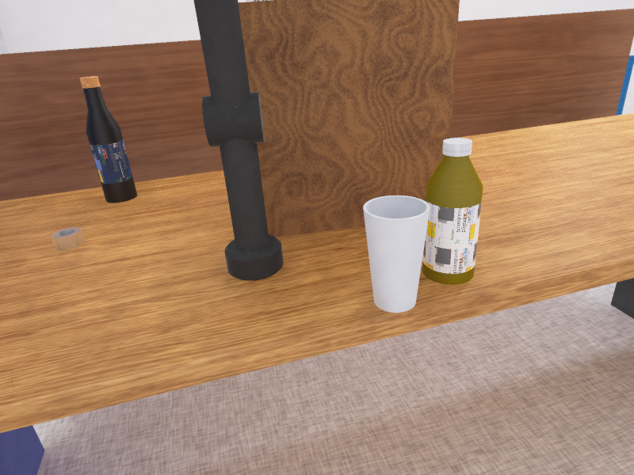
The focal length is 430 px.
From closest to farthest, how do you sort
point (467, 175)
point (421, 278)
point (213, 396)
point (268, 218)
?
1. point (467, 175)
2. point (421, 278)
3. point (268, 218)
4. point (213, 396)

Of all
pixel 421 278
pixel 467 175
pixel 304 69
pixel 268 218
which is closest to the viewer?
pixel 467 175

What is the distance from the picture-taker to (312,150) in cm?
61.0

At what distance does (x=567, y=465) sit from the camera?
1060 millimetres

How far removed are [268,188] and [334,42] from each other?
0.703ft

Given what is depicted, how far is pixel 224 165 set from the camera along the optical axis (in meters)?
0.501

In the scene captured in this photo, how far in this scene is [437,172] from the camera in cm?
47.5

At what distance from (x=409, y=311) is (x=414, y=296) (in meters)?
0.018

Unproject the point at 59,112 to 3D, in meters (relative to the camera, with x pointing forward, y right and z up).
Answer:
(1.034, -0.618, 0.299)

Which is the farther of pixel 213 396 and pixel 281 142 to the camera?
pixel 213 396

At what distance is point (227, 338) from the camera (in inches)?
17.49

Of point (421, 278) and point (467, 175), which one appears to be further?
point (421, 278)

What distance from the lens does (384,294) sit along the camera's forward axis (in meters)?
0.458

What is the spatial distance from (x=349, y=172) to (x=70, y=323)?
15.92 inches

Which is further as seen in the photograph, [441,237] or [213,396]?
[213,396]

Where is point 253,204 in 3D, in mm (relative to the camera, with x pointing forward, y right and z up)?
(517, -75, 39)

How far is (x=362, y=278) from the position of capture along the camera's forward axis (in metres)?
0.534

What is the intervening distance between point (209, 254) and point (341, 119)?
10.51 inches

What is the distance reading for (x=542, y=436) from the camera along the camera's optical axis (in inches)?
44.75

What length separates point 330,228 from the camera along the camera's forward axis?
666mm

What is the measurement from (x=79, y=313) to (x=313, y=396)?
36.98 inches

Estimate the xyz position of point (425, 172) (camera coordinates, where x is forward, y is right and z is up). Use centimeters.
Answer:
(65.0, 16.3, 9.8)

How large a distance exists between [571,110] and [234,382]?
4.673 ft
